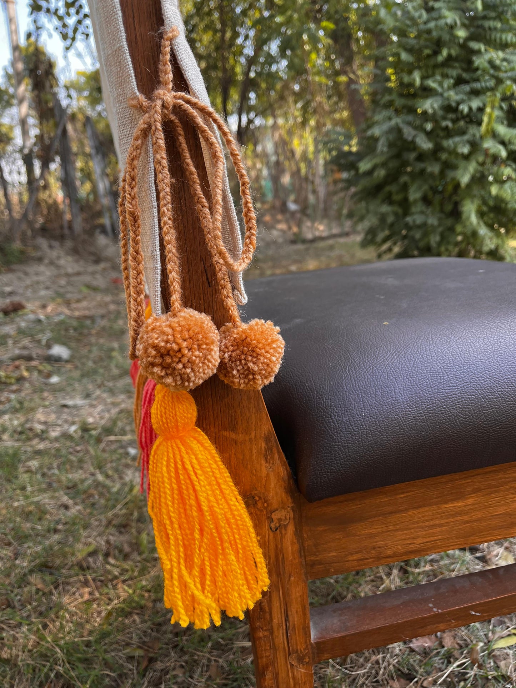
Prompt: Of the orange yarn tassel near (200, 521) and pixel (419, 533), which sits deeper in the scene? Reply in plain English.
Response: The more distant is pixel (419, 533).

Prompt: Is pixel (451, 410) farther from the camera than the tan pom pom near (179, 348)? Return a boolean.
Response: True

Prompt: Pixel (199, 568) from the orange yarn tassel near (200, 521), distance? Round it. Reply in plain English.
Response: About 3 cm, straight-line.

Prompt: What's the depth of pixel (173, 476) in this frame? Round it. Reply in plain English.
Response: Roughly 33 cm.

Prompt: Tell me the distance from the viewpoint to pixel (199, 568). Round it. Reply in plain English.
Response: Roughly 34 cm from the viewpoint.

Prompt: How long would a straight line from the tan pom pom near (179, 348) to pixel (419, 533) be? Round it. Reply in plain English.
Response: Best guess: 22 cm.

